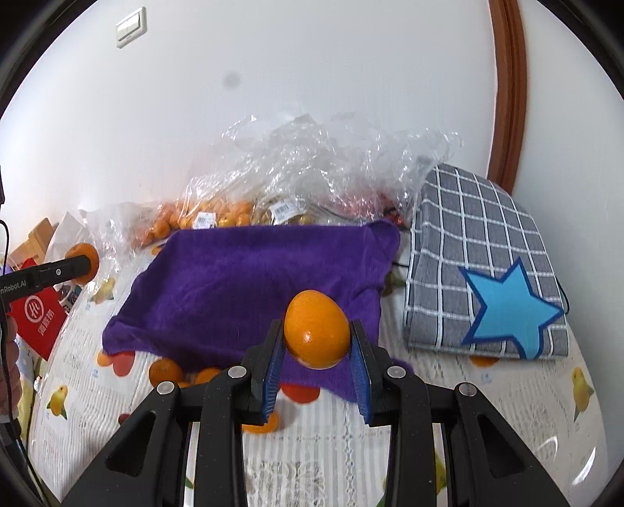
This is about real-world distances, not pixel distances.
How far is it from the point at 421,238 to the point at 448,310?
111 mm

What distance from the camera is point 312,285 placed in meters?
0.303

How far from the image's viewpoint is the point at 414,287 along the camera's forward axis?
0.263 meters

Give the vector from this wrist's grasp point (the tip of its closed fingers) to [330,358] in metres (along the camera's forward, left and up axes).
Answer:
(-0.027, -0.005, -0.005)

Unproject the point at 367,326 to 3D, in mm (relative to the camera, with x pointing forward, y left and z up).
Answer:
(221, -49, -58)

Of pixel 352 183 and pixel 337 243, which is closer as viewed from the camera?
pixel 337 243

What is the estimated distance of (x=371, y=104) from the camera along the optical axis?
1.258 ft

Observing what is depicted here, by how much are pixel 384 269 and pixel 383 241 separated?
0.273 ft

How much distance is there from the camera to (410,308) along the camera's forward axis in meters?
0.246

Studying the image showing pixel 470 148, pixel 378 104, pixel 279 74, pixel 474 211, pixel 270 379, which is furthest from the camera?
pixel 470 148

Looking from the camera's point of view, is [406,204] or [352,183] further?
[352,183]

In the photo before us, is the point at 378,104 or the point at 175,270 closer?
the point at 175,270

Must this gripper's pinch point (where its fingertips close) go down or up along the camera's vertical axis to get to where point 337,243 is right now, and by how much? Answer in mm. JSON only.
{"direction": "up", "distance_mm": 68}

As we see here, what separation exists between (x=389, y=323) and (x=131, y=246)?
47.7 centimetres

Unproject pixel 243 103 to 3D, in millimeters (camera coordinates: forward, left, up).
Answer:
(377, 142, 315)

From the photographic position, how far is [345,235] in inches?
13.08

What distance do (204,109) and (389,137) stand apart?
36.9 centimetres

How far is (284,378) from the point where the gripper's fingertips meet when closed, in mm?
111

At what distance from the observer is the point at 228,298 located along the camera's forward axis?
0.297 m

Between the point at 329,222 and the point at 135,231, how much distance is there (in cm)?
38.4

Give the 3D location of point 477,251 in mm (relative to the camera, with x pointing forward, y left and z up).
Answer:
(280, -224, 19)

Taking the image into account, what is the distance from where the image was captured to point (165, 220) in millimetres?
440

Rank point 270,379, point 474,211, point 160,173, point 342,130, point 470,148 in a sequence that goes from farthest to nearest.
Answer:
point 160,173
point 470,148
point 474,211
point 342,130
point 270,379

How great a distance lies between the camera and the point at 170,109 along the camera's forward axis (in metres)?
0.361

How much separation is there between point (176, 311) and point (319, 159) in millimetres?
325

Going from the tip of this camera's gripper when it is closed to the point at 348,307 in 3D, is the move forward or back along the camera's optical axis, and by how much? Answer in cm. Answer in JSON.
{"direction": "forward", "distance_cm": 12.9}

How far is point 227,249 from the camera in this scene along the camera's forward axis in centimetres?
36.8
